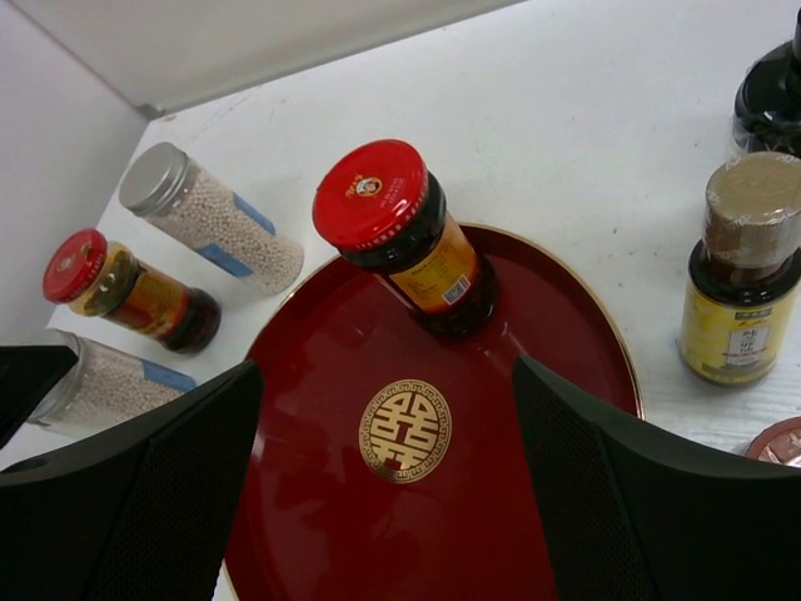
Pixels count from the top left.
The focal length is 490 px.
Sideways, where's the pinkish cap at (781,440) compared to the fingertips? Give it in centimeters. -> right 12.7cm
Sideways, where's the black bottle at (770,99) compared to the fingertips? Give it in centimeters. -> right 15.7cm
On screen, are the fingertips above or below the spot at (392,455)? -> above
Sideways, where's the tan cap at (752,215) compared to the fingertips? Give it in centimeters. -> right 11.1cm
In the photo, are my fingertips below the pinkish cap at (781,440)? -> no
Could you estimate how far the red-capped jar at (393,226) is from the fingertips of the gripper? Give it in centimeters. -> 10.5cm
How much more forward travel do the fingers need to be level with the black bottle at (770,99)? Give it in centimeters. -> 11.2cm
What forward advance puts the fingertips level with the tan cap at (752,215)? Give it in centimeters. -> 3.3cm
